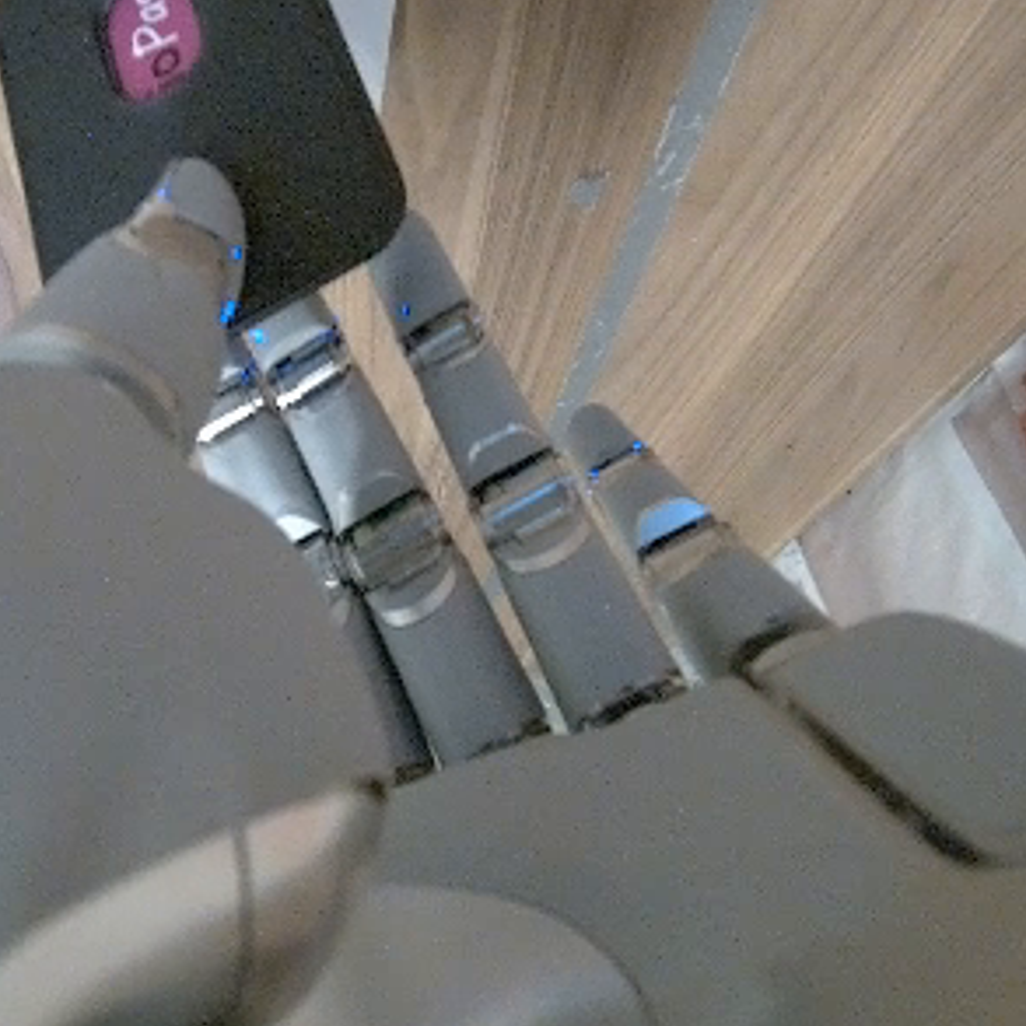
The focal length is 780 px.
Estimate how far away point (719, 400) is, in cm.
46.3
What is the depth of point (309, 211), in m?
0.120
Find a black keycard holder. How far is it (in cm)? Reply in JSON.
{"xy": [194, 89], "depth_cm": 13.1}
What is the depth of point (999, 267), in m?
0.396
